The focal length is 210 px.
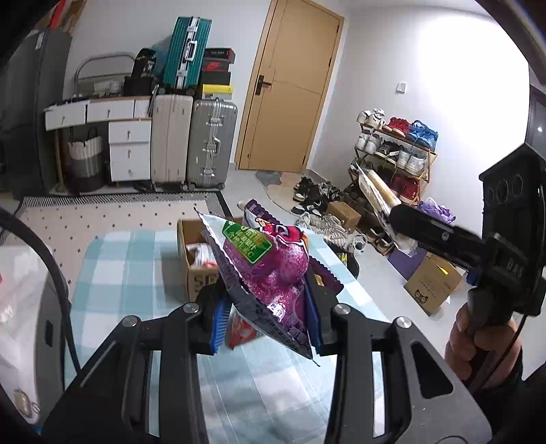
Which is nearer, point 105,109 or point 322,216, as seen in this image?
point 105,109

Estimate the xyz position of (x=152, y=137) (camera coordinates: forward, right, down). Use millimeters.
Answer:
(1546, -1000, -695)

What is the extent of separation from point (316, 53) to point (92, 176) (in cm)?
299.7

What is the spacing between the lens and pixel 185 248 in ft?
1.584

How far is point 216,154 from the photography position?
72.59 inches

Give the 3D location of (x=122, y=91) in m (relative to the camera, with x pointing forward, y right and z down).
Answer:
(1.374, -1.360, -1.183)

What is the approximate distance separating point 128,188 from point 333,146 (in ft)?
8.320

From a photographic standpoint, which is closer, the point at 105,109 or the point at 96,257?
the point at 96,257

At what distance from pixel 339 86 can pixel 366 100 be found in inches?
21.76

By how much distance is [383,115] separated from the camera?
1877mm

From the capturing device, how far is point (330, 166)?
108.57 inches

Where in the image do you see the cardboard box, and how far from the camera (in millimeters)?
(191, 270), 449 millimeters

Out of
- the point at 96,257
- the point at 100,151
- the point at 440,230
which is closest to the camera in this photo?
the point at 440,230

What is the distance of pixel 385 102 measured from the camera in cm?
189.4

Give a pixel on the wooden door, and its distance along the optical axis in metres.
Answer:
(290, 89), 2.317 metres

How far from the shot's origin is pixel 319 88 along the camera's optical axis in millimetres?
2454

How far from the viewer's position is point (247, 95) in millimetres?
2173

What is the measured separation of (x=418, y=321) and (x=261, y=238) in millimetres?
1837

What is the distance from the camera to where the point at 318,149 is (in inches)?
116.40
